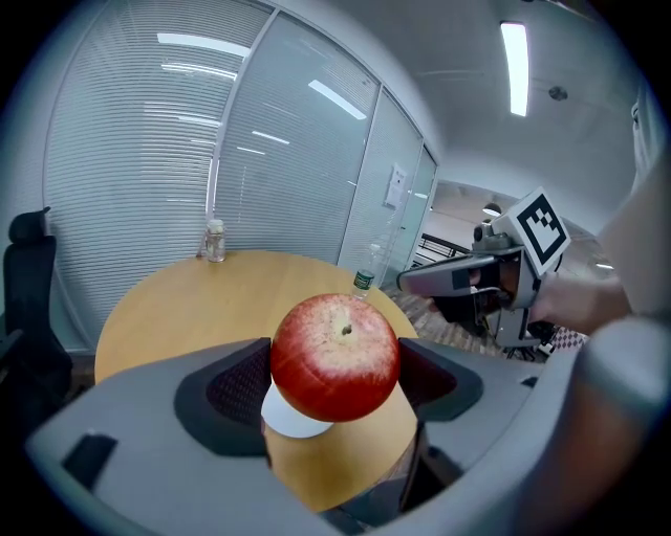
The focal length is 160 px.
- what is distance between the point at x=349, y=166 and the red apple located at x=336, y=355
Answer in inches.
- roughly 57.0in
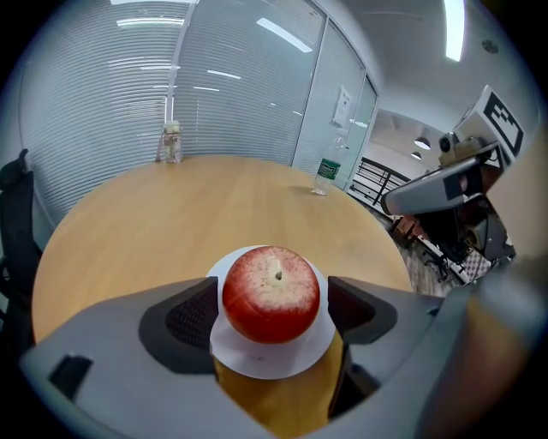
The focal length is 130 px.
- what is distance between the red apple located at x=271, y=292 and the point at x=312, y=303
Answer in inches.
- roughly 0.9in
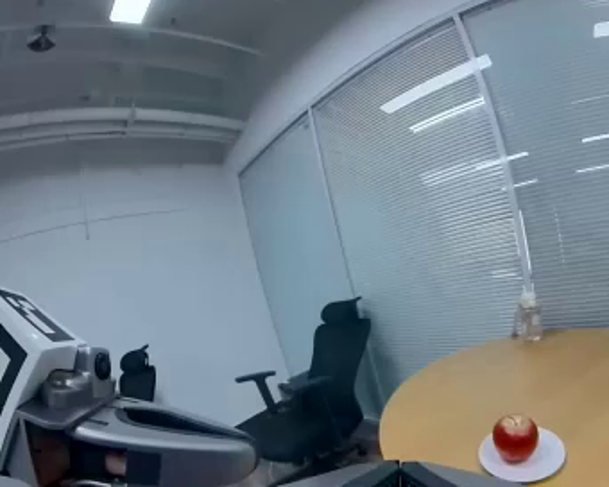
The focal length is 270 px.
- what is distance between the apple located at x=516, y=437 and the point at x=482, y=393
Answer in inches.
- roughly 11.6in
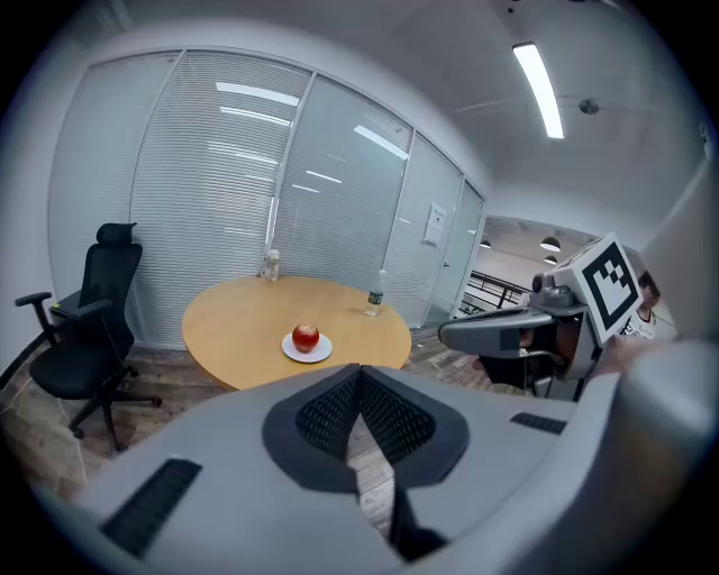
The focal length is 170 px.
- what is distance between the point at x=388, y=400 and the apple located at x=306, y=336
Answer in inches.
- roughly 16.0in
